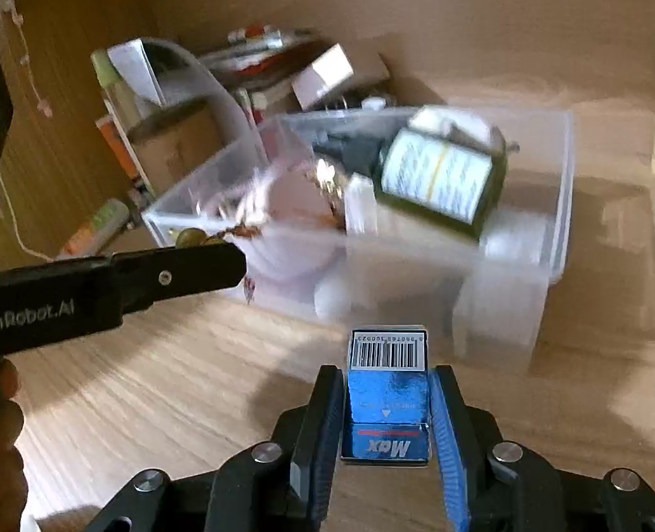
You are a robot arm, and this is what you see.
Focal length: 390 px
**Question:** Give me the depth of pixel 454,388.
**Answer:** Around 10.0 cm

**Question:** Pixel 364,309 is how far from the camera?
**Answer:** Around 20.1 cm

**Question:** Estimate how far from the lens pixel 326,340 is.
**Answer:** Around 22.7 cm

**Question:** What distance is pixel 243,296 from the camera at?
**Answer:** Around 27.0 cm

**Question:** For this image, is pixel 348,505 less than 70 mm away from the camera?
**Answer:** No

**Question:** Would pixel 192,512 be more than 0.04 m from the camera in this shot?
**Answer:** Yes

